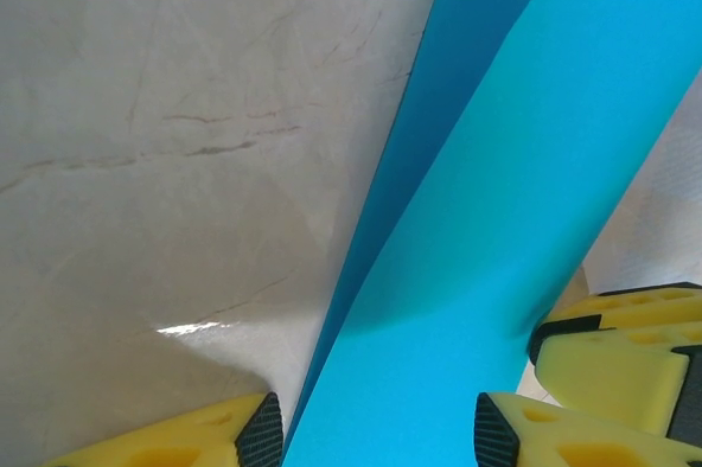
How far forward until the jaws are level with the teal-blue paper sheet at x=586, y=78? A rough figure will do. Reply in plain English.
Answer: Projected onto the approach axis, the distance from the fingertips to the teal-blue paper sheet at x=586, y=78 comes to 0.05 meters.
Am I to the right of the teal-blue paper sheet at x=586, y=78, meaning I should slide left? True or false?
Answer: False.
